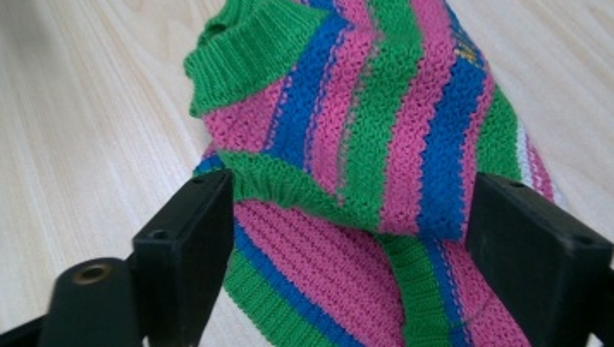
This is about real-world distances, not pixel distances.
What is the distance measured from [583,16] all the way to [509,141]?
8.5 centimetres

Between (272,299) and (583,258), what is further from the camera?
(272,299)

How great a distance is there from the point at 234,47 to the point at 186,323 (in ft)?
0.344

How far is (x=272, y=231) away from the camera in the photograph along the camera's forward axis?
0.166 m

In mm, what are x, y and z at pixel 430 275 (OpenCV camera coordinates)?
(49, 40, 146)

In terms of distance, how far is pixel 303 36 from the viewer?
0.449 feet

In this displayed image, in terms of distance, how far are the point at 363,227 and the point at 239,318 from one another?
0.072 metres

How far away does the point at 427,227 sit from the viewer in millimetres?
131

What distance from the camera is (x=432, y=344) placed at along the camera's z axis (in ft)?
0.465

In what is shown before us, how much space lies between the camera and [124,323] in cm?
5.3

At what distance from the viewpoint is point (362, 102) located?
141 mm

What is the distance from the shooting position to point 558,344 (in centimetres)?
6.9

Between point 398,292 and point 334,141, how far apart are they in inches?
2.65

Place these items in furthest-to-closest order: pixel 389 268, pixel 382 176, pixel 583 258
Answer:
pixel 389 268
pixel 382 176
pixel 583 258

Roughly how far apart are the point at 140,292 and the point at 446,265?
116 mm

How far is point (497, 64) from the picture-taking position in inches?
6.69

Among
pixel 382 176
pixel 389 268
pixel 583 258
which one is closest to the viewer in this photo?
pixel 583 258

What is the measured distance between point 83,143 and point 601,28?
0.857ft

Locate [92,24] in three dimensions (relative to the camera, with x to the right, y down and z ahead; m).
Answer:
(-0.128, -0.089, 0.221)

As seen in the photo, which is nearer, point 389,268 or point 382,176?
point 382,176

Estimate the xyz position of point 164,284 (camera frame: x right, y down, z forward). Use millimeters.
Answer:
(-25, 20, 67)

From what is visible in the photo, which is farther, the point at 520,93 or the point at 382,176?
the point at 520,93

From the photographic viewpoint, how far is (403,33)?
14.0cm
